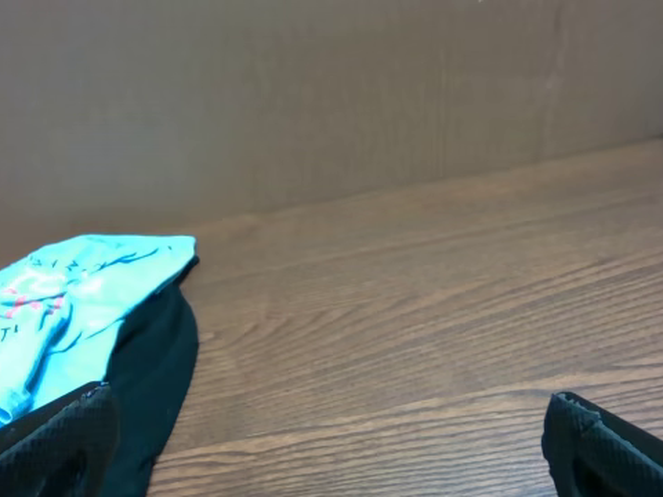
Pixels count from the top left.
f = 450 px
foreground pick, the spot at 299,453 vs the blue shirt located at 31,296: the spot at 299,453
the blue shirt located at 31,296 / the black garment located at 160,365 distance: 19.0cm
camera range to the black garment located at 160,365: 36.3cm
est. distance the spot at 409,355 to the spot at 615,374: 13.9cm
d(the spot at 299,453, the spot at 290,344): 10.4cm
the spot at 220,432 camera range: 30.7cm
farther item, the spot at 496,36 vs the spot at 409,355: the spot at 496,36
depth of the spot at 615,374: 29.8cm
